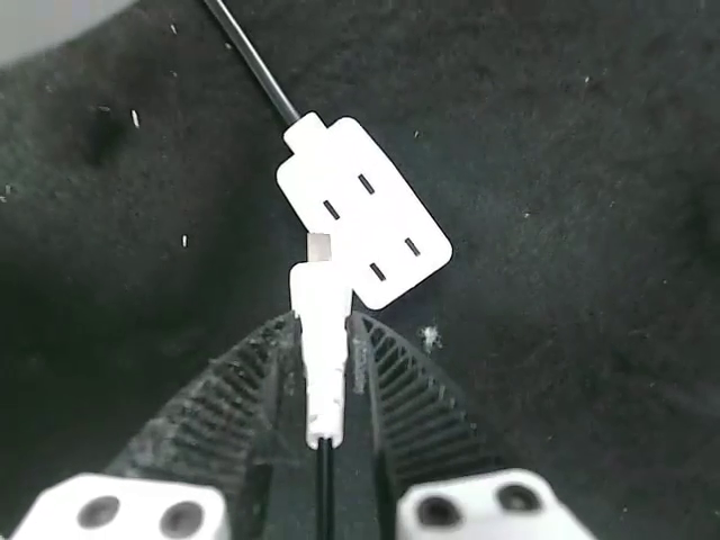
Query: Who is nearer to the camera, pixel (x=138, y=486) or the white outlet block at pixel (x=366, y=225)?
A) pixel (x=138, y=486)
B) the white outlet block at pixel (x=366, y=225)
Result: A) pixel (x=138, y=486)
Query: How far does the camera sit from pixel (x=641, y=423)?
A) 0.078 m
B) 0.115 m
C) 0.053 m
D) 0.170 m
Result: D) 0.170 m
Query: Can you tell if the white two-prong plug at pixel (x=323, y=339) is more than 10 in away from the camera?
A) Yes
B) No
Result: B) No
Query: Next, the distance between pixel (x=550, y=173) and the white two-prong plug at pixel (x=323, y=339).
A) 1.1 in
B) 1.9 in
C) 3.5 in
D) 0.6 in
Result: C) 3.5 in
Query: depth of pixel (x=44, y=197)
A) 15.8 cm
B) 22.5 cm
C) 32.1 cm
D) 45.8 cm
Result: A) 15.8 cm
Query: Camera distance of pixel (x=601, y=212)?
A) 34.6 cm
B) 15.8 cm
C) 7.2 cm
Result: B) 15.8 cm
